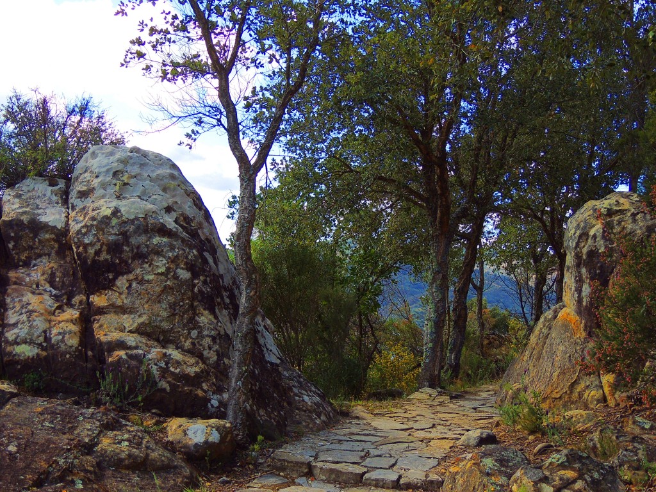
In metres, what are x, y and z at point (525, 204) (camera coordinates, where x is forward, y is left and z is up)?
(14.25, -5.50, 1.15)

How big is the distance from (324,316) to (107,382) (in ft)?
18.5

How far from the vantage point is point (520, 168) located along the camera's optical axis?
12.3 metres

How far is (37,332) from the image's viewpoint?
210 inches

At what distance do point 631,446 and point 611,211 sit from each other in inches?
153

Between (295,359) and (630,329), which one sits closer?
(630,329)

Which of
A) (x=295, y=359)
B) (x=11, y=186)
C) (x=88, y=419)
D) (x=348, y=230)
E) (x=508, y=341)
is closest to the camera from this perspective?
(x=88, y=419)

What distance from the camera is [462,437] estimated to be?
20.6 feet

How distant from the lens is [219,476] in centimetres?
496

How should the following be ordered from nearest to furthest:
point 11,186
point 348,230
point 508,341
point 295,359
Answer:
point 11,186 < point 295,359 < point 348,230 < point 508,341

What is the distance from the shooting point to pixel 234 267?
7.55 meters

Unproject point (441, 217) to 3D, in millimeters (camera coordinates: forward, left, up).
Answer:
(11328, -2516, 631)

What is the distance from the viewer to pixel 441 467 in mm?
5273

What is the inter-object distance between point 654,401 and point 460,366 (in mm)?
9300

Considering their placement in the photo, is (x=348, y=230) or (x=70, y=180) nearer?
(x=70, y=180)

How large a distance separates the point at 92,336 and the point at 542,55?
22.9 feet

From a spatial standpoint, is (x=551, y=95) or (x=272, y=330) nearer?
(x=272, y=330)

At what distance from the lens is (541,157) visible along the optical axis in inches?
464

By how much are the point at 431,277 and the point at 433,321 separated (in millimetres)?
987

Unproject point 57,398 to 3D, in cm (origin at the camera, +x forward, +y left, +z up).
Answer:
(511, 270, -152)

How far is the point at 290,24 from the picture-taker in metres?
6.47

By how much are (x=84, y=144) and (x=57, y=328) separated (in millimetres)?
3197

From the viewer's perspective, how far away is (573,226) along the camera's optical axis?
7.60 m
